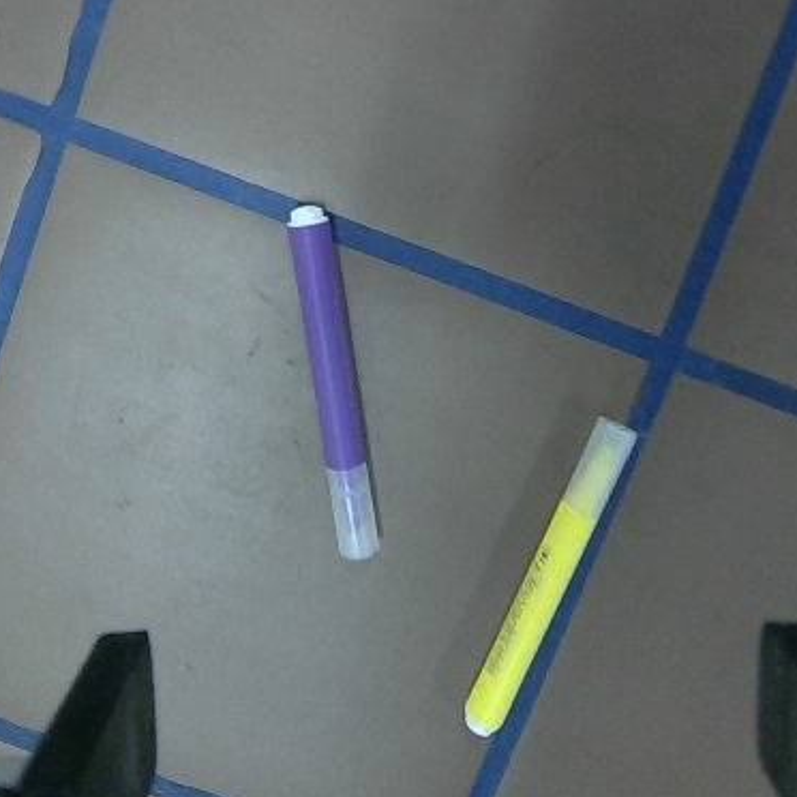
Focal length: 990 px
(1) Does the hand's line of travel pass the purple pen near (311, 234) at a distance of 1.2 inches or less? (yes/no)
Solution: no
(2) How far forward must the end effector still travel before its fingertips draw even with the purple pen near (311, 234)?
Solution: About 20.8 centimetres, forward only.
